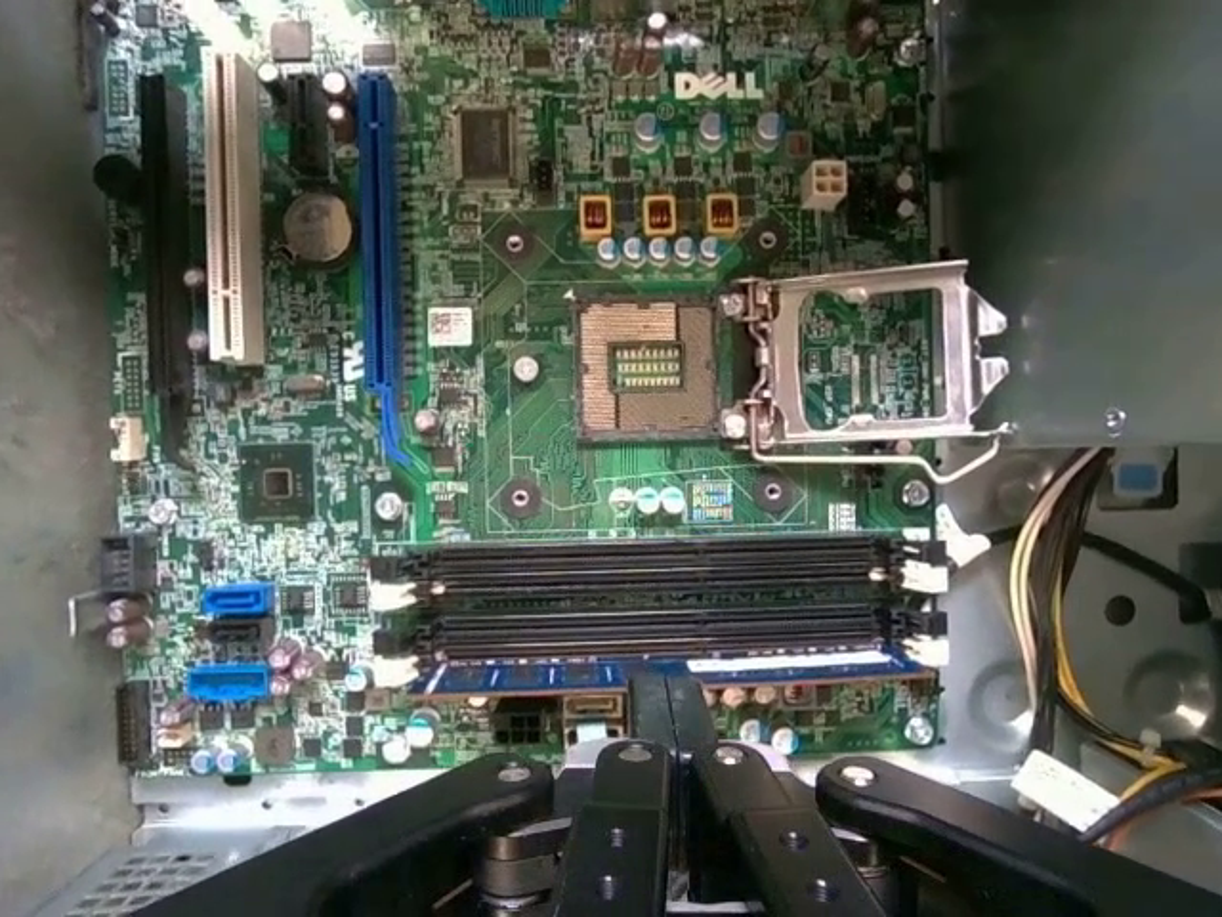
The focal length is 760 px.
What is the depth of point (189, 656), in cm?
22.1
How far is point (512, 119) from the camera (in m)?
0.22
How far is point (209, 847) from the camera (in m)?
0.22
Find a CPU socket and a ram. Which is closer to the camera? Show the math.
CPU socket: at (646, 369), depth ≈ 22.2 cm
Ram: at (537, 677), depth ≈ 20.2 cm
Compare the depths: 20.2 < 22.2
Closer to the camera: ram
